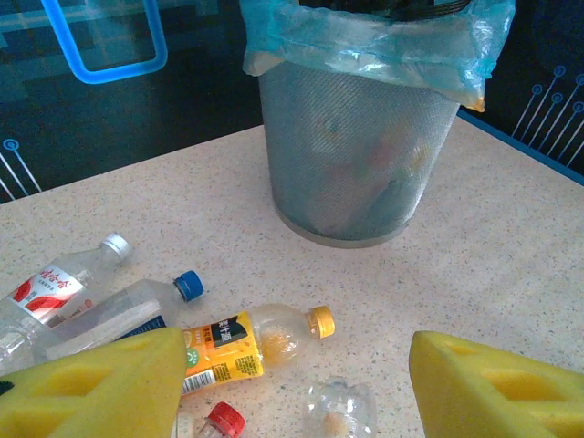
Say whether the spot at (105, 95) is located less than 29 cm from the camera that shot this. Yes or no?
no
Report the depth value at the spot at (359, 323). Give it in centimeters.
about 40 cm
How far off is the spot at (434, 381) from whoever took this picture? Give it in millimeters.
about 78 mm
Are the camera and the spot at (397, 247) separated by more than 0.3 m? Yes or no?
yes
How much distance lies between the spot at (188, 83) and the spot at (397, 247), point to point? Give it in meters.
about 0.41 m
